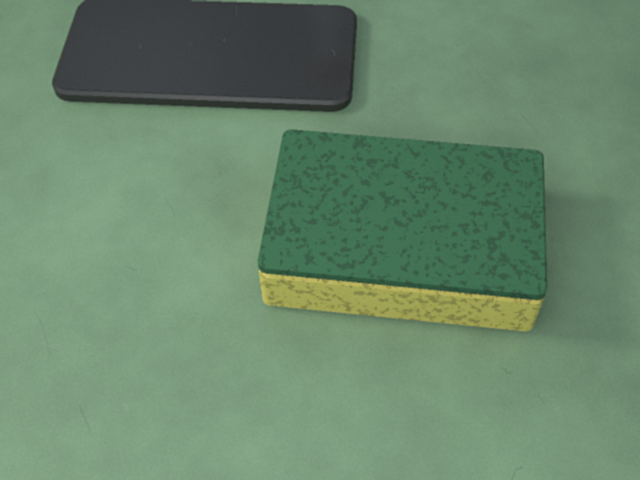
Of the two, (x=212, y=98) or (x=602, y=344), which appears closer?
(x=602, y=344)

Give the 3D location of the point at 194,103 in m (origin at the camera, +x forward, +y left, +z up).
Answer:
(0.434, 0.063, 0.068)

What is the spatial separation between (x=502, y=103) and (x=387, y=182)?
0.339 ft

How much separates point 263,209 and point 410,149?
2.91 inches

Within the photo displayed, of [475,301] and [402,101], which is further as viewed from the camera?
[402,101]

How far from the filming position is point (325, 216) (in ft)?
1.175

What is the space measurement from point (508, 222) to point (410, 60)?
13.6 cm

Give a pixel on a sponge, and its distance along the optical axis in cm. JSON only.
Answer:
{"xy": [406, 230], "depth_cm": 35.3}

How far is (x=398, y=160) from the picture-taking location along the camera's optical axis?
0.375 meters

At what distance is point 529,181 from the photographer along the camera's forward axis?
367mm

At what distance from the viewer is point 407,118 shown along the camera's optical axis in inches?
16.99

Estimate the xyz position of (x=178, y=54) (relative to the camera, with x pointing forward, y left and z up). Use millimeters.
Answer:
(449, 73, 96)

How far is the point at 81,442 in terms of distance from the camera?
0.337m

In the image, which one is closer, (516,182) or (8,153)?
(516,182)

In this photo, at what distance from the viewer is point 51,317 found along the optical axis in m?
0.370

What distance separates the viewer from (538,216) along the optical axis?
0.356 metres

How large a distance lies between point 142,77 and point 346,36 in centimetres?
10.8

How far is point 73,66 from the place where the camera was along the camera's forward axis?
445mm
